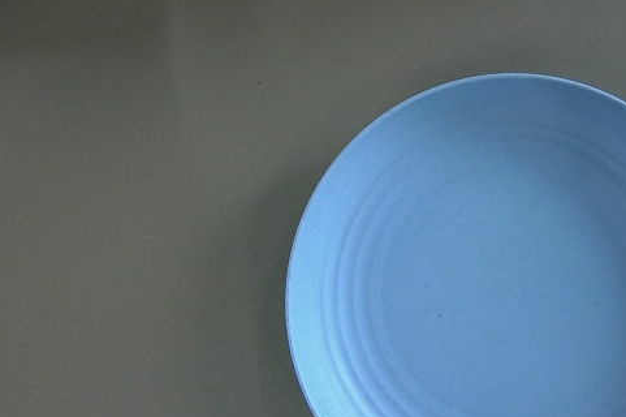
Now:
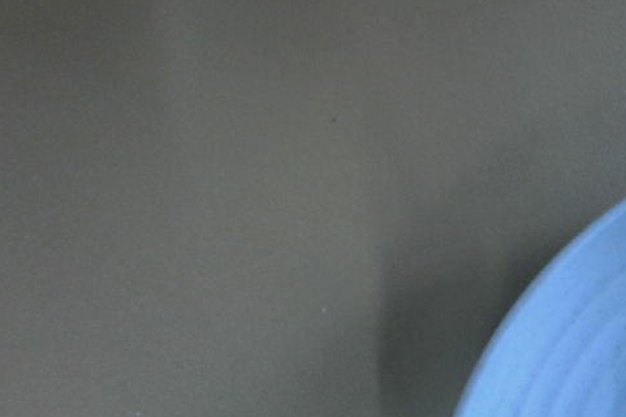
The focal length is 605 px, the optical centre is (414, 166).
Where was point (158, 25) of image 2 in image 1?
[166, 34]
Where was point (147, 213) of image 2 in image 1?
[158, 132]
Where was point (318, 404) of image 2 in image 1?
[246, 232]
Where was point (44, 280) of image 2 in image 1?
[103, 167]
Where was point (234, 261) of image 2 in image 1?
[204, 157]
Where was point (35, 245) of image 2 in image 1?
[99, 149]
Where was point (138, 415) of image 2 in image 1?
[150, 238]
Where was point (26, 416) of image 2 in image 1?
[90, 239]
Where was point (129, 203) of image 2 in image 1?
[149, 127]
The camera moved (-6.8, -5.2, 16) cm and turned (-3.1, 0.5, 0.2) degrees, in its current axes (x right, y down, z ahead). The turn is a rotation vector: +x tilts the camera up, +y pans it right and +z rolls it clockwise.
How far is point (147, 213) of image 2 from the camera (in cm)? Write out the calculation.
Same point in image 1: (158, 132)
Lens distortion: small
Corrected for the turn = (158, 132) rotated by (3.1, -0.5, -0.2) degrees = (150, 100)
Disparity in y = 100 - 213 = -113 px
Pixels from centre = 100 - 166 = -66 px
Depth = (focal length * move down - pixels from centre * move ahead) / disparity = (605 * (-5.2) - (-66) * 16) / (-113) = (-3146 - (-1056)) / (-113) = -2090 / (-113) = 18.5 cm
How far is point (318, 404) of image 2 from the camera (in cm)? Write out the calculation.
Same point in image 1: (246, 232)
Lens distortion: small
Corrected for the turn = (246, 232) rotated by (3.1, -0.5, -0.2) degrees = (241, 200)
Disparity in y = 200 - 404 = -204 px
Pixels from centre = 200 - 166 = 34 px
Depth = (focal length * move down - pixels from centre * move ahead) / disparity = (605 * (-5.2) - 34 * 16) / (-204) = (-3146 - 544) / (-204) = -3690 / (-204) = 18.1 cm
